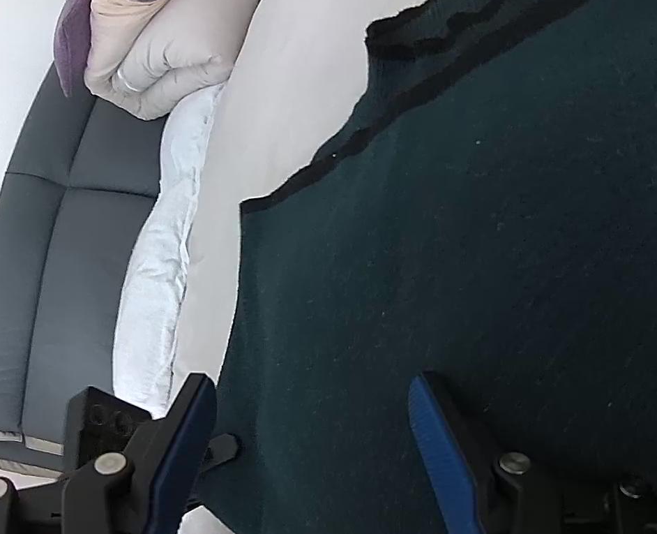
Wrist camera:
**Question:** Compare the depth of the spot at pixel (547, 334) and the spot at pixel (33, 119). Which is farther?
A: the spot at pixel (547, 334)
B: the spot at pixel (33, 119)
**Answer:** B: the spot at pixel (33, 119)

**Question:** What distance separates the dark grey sofa @ (60, 232) from the camera?
A: 0.81 m
B: 1.22 m
C: 0.54 m
**Answer:** B: 1.22 m

**Question:** Can you tell how far the spot at pixel (35, 186) is from the camera?
A: 2.58 m
B: 1.22 m
C: 0.84 m
D: 1.77 m
**Answer:** B: 1.22 m

**Question:** How far is the dark grey sofa @ (60, 232) located from the spot at pixel (35, 186)?
A: 1.49 m
B: 0.77 m
C: 0.40 m
D: 0.21 m
**Answer:** D: 0.21 m

**Question:** Answer this for the image: the spot at pixel (635, 48) closer to the camera than the spot at pixel (21, 84)?
A: No
B: Yes
**Answer:** B: Yes

**Question:** Could you estimate how far the spot at pixel (103, 277) is from the camera?
A: 1.24 m
B: 5.42 m
C: 2.60 m
D: 0.60 m
**Answer:** A: 1.24 m

